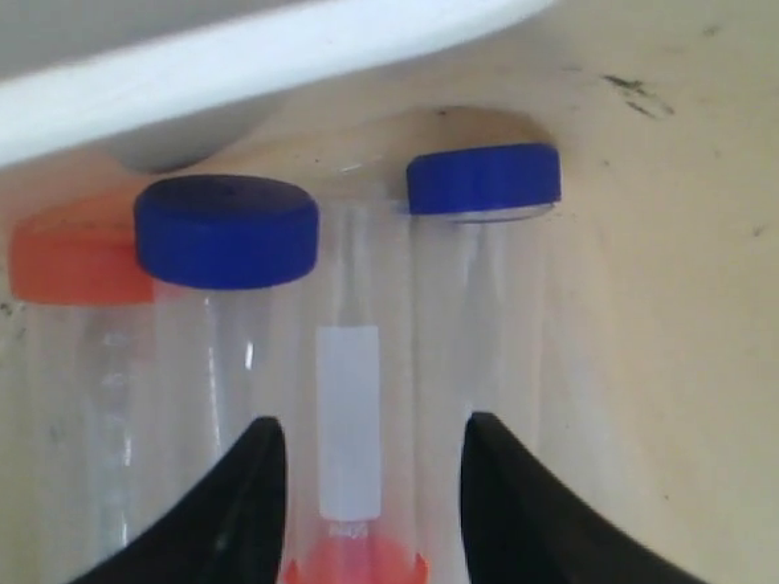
Question: how much do we translate the arm in the plane normal to the approach direction to target the orange-capped tube near (357, 576)
No need to be exact.
Answer: The offset is 0 centimeters left and 5 centimeters down.

Question: Which way to the blue cap near (217, 231) from the tool tip, left or right?
Answer: For the blue cap near (217, 231), it's left.

Question: How far away along the pointing direction is the orange-capped tube near (357, 576) from the gripper fingertips? No need to be exact.
Answer: Around 2 centimeters forward.

